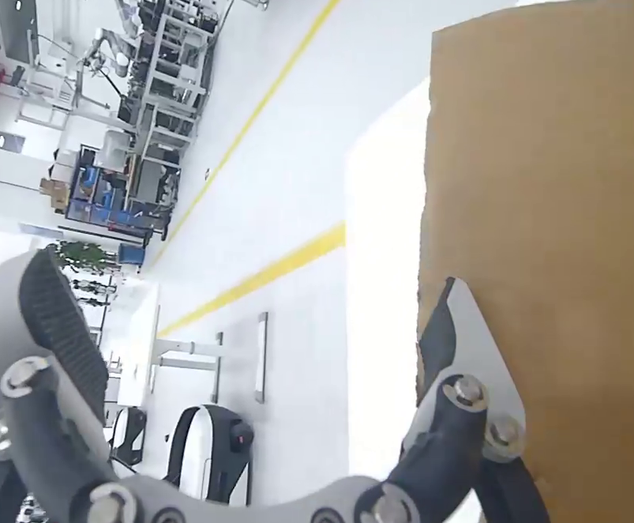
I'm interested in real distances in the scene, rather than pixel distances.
Question: What's the as-the-crow-flies distance from the spot at pixel (221,43) to the spot at pixel (463,332)? No need to be exact.
Answer: approx. 536 centimeters

Question: Which is closer to the camera if you compare the spot at pixel (463,332) and the spot at pixel (144,174)?
Answer: the spot at pixel (463,332)

Question: Depth-wise, which is further back, the spot at pixel (218,257) or the spot at pixel (43,69)?
Answer: the spot at pixel (43,69)

Question: Which lies at the greater depth: the spot at pixel (33,161) or the spot at pixel (221,43)?
Answer: the spot at pixel (33,161)

Question: Please report the distance between the lens and the spot at pixel (213,224). No need to be exact.
Answer: approx. 329 centimeters

